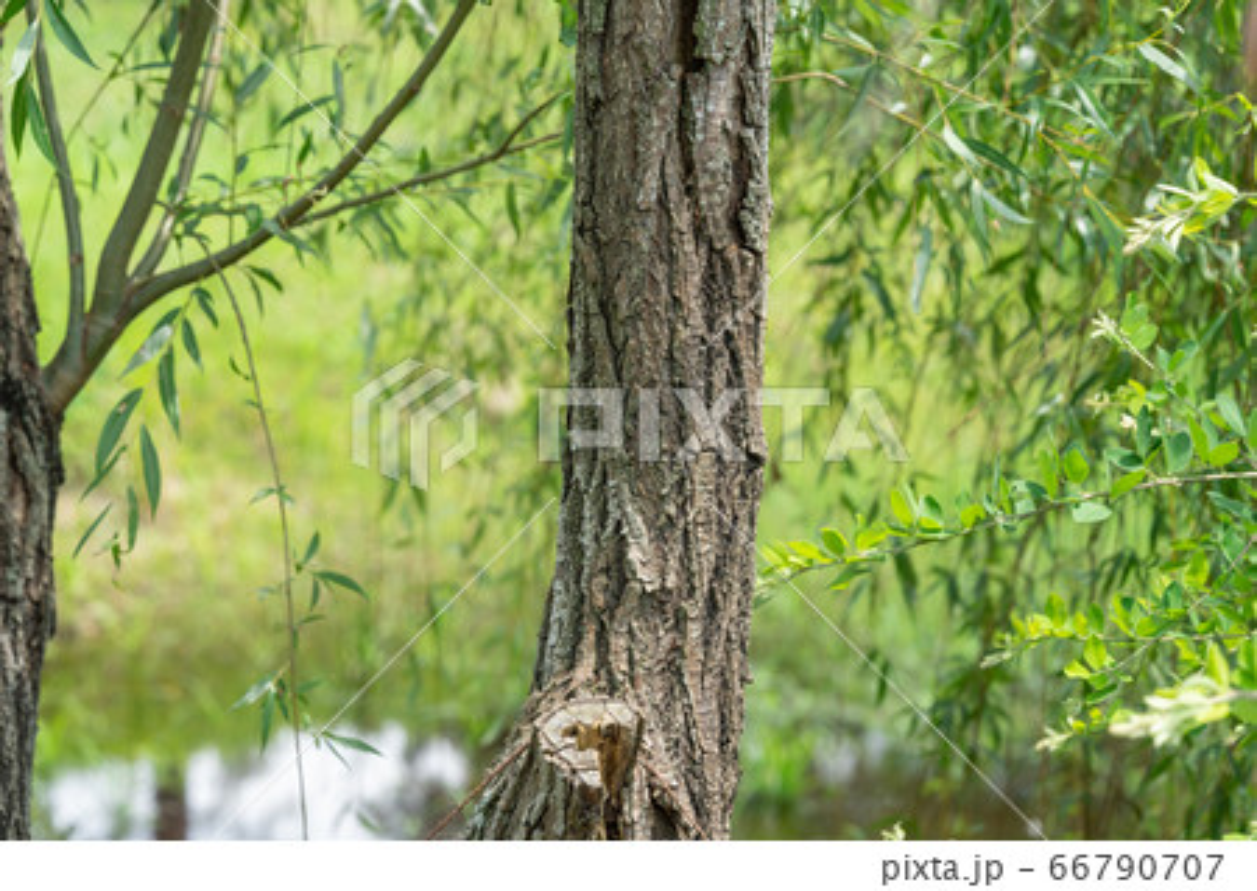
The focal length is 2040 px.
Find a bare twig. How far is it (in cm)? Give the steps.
Location: (445, 171)
Edges: (300, 224), (560, 135)
Apparent span = sqrt((560 - 300)**2 + (224 - 135)**2) = 275 px
True span ~ 28.2 cm
Distance from the camera = focal length * true span / apparent span = 2040 * 28.2 / 275 = 209.2 cm
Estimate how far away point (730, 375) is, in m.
1.675
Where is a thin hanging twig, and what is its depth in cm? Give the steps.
Location: (286, 540)
Edges: (202, 244), (308, 836)
Apparent span = sqrt((308 - 202)**2 + (836 - 244)**2) = 601 px
True span ~ 59.5 cm
Distance from the camera = focal length * true span / apparent span = 2040 * 59.5 / 601 = 202.0 cm
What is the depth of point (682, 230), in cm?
165.6
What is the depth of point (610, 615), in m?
1.662
